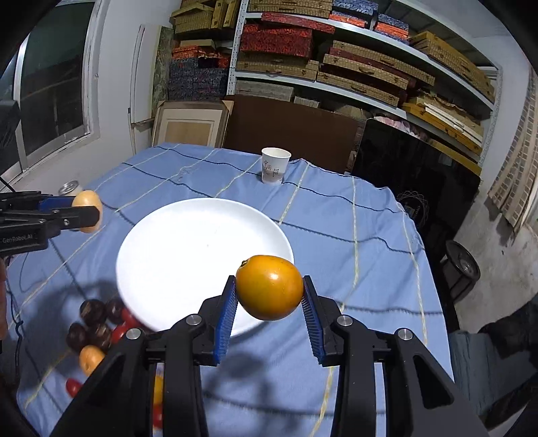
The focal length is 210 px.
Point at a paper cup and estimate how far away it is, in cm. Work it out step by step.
Pixel: (275, 165)
Endpoints: (261, 164), (286, 166)
Size in pixels = √((286 - 261)² + (166 - 164)²) = 25 px
Actual size ≈ 6.2 cm
Distance from the camera = focal length × actual size / size in pixels = 210 × 6.2 / 25 = 52.1 cm
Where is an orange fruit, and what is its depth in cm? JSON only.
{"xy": [269, 286], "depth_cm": 10.3}
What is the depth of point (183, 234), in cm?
32.7
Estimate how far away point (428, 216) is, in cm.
112.7
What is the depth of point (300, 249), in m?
0.357
